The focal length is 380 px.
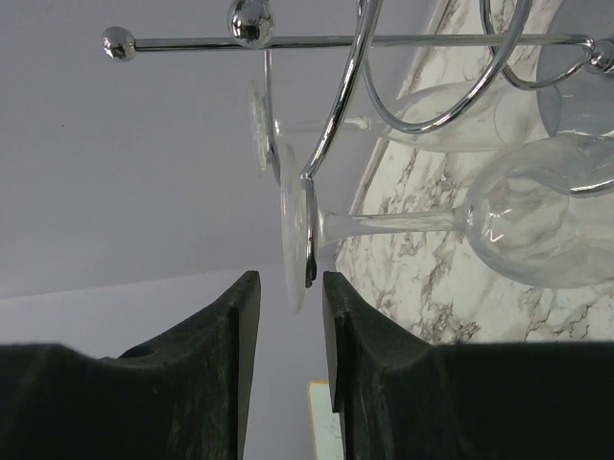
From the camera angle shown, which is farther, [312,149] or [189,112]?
[312,149]

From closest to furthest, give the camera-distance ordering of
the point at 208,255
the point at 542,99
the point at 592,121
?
the point at 592,121 → the point at 542,99 → the point at 208,255

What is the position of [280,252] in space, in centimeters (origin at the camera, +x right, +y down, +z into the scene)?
(-7.6, 5.6, 102.4)

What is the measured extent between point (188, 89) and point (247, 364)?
48.9 cm

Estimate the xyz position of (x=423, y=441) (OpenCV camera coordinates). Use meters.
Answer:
(0.012, 0.022, 0.040)

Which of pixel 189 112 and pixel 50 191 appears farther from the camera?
pixel 50 191

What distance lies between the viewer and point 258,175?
2.330 ft

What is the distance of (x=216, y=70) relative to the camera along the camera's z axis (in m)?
0.50

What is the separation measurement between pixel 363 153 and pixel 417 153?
0.19 m

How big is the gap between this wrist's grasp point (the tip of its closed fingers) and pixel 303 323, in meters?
0.89

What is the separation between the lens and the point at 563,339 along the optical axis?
320mm

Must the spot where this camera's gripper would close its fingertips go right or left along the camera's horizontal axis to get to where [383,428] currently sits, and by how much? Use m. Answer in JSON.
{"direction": "right", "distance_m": 0.018}

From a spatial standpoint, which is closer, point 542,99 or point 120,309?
point 542,99

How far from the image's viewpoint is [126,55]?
157 millimetres

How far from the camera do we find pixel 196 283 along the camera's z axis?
102.7cm

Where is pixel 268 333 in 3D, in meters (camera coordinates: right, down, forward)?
(-0.106, 0.267, 0.984)

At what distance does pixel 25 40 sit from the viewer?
420mm

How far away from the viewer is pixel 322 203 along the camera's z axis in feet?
2.77

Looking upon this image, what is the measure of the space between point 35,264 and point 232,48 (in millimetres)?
898

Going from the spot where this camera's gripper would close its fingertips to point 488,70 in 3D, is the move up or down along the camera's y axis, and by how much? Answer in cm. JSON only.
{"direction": "up", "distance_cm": 8.8}

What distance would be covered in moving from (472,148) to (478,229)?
28.2cm

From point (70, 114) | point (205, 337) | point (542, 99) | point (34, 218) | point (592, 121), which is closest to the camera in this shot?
point (205, 337)

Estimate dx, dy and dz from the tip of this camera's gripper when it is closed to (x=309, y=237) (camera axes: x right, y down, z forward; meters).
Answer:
(0.007, -0.016, -0.017)

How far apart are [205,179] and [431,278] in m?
0.43

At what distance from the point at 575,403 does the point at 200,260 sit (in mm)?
990

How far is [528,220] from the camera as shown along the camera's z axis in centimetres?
15.2

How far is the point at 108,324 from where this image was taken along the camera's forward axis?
37.42 inches
